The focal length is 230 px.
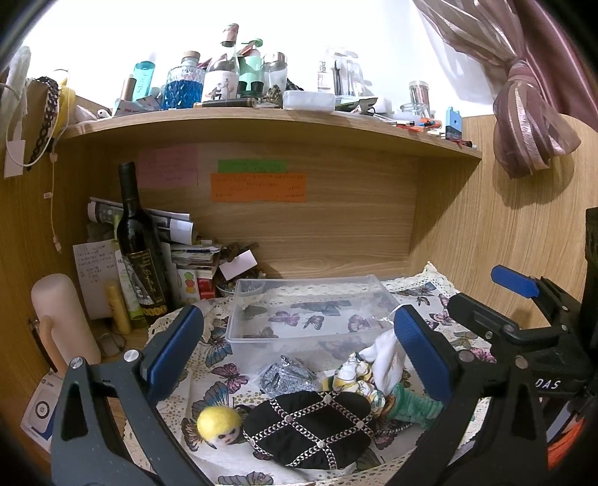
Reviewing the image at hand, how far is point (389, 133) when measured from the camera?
28.2cm

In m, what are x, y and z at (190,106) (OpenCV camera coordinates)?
(-0.147, -0.184, 0.246)

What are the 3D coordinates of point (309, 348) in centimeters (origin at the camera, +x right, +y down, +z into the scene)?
(1.3, 13.2, 26.3)

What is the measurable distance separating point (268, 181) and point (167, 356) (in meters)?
0.441

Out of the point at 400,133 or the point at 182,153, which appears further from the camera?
the point at 182,153

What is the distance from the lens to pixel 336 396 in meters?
0.179

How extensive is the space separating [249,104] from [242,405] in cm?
35.5

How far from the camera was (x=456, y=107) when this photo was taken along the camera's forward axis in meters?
0.402

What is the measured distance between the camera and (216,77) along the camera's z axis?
0.777ft

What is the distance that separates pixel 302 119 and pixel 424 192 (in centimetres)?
42.6

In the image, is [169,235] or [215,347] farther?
[169,235]

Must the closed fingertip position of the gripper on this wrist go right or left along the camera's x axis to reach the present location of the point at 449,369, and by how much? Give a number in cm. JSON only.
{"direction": "right", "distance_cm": 5.2}

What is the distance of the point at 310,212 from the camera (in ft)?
1.692

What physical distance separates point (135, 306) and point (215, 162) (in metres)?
0.325

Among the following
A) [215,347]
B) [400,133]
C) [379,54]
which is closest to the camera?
[400,133]

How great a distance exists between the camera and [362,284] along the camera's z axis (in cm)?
42.3

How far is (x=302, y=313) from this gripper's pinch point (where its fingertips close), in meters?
0.308

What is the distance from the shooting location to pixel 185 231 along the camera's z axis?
348 millimetres

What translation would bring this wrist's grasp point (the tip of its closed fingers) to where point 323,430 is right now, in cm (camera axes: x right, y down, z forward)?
(2.5, 14.9, 3.7)

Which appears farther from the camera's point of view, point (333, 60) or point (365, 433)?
point (333, 60)

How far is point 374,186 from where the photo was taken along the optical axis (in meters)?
0.530

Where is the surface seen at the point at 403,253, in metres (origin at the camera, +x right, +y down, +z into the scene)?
(0.300, 0.034, 0.608)

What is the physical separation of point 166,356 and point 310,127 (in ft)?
1.015

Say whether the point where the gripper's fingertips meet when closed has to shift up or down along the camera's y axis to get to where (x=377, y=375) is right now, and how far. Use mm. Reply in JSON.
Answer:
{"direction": "down", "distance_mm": 111}

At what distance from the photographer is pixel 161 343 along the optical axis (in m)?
0.071

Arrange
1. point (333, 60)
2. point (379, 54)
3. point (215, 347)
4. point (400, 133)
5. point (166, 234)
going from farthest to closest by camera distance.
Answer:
point (379, 54)
point (333, 60)
point (166, 234)
point (215, 347)
point (400, 133)

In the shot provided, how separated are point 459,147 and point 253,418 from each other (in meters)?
0.499
